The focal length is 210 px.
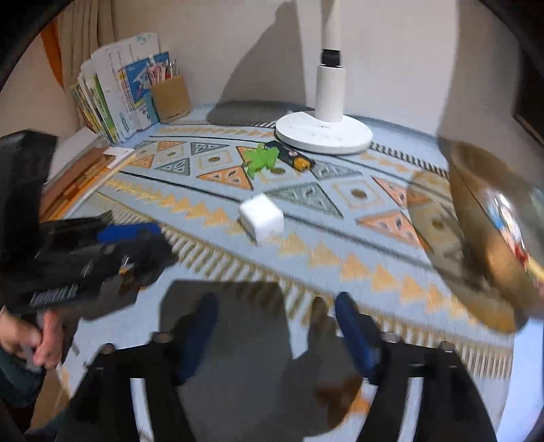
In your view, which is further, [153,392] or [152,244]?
[152,244]

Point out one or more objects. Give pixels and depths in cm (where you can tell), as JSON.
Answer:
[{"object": "green toy", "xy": [260, 160], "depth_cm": 23.7}, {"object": "gold wire bowl", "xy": [483, 255]}, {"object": "cork pen holder", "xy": [170, 97], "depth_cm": 38.4}, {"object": "white charger cube", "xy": [262, 219], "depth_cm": 16.2}]

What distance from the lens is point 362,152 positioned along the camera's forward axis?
26.9 centimetres

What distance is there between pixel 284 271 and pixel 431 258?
5.52 inches

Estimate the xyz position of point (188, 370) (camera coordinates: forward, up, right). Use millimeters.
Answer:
(67, -51, -34)

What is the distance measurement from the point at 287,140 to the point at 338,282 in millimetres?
216

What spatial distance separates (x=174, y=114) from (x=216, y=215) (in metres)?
0.42

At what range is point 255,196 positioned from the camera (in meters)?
0.22

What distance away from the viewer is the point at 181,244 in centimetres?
18.3

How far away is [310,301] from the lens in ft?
0.47

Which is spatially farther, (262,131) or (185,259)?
(262,131)

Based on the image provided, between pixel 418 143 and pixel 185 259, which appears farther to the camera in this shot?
pixel 418 143

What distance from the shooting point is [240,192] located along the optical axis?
0.22m

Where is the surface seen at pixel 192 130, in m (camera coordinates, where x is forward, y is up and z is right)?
(0.366, 0.228, -0.169)

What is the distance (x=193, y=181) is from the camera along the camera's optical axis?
0.804 ft

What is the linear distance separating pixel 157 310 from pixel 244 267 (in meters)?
0.08

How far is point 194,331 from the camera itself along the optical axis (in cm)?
8.0

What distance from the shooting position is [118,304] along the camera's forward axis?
14.5cm
